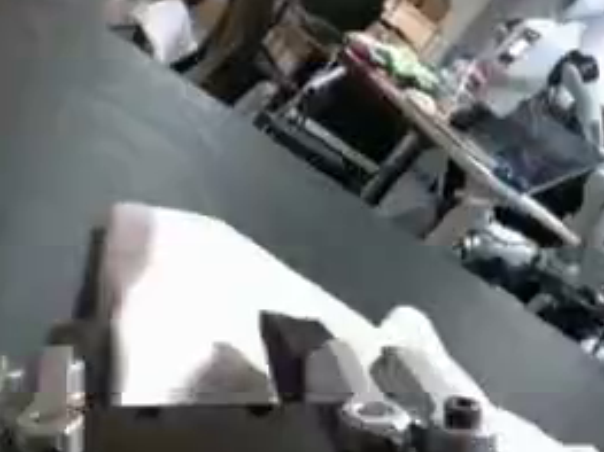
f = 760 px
which of pixel (304, 168) and pixel (389, 79) does the camera see from farther away
pixel (389, 79)
Calculate the distance from pixel (446, 297) to pixel (47, 301).
about 14.6 inches
Less than 40 inches between the lens and pixel (446, 297)?
yes
Pixel (497, 159): how much farther than pixel (47, 301)?
about 73.8 inches
